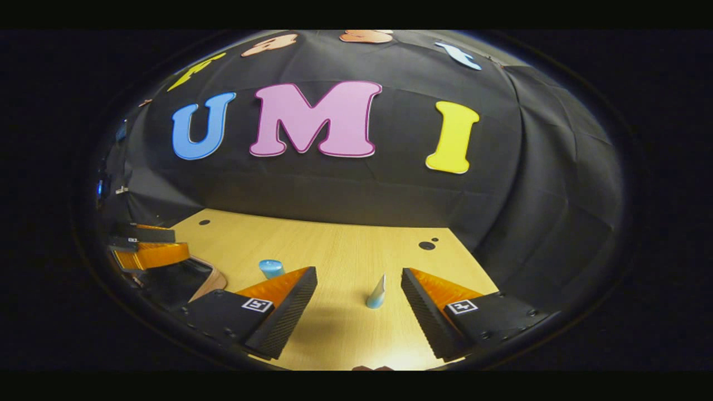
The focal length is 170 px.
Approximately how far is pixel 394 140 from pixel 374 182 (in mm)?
165

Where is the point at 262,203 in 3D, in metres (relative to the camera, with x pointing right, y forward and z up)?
(-0.351, 0.555, 0.046)

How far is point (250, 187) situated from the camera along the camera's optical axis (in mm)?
512

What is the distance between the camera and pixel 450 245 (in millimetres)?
537

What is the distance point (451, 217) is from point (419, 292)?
626 millimetres

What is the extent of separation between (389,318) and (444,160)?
53.0 cm

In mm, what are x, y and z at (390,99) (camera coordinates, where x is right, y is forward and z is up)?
(95, 355, 367)

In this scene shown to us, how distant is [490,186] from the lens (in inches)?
20.53

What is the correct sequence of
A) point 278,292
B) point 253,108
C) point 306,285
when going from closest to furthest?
point 278,292
point 306,285
point 253,108

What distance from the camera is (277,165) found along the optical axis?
466 mm

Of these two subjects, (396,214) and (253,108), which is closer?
(253,108)

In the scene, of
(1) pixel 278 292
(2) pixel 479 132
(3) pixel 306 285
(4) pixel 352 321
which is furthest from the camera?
(2) pixel 479 132

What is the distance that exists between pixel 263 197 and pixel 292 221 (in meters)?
0.158

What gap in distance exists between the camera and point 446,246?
0.535m

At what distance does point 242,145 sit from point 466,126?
75.2 centimetres

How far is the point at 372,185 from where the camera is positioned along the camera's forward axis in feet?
1.735

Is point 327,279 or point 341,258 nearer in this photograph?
point 327,279

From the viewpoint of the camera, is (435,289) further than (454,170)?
No

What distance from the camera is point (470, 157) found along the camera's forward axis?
456mm

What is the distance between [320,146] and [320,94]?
0.608 ft

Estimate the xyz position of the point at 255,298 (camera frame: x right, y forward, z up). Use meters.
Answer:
(-0.060, 0.072, -0.057)

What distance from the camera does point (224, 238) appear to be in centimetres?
44.3

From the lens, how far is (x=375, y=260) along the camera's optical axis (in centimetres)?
45.3
